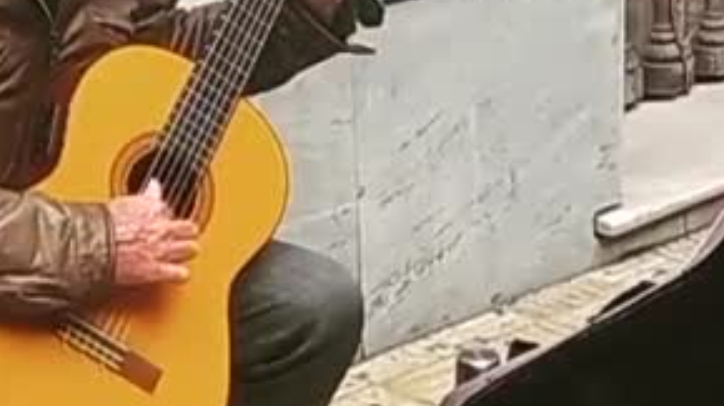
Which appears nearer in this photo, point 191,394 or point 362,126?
point 191,394

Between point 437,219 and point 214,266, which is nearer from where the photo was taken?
point 214,266

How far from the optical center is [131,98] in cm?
249

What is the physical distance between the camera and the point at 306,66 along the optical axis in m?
2.71

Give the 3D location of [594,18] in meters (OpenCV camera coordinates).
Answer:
(0.43, -0.34, 4.00)

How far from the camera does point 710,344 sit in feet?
9.90

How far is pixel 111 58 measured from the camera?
8.20 feet

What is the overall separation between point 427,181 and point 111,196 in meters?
1.39

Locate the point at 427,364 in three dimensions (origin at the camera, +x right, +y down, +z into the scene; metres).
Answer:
(0.11, 0.28, 3.77)

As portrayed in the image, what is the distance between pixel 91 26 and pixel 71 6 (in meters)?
0.04

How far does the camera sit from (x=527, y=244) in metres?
4.00

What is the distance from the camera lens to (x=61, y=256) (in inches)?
91.8

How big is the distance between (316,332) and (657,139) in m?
2.11

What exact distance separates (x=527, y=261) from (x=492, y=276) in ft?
0.30

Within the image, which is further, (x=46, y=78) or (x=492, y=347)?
(x=492, y=347)

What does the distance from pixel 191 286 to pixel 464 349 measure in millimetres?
1176

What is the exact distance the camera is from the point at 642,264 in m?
4.21

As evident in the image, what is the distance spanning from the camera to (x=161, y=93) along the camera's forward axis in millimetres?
2516

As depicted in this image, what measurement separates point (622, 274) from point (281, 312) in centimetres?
164

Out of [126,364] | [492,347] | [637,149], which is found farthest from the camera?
[637,149]

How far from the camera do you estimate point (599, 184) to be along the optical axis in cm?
411

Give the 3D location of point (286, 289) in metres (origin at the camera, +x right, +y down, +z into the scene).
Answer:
(-0.09, 0.10, 2.64)

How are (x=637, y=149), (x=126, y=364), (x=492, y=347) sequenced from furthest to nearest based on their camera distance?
1. (x=637, y=149)
2. (x=492, y=347)
3. (x=126, y=364)
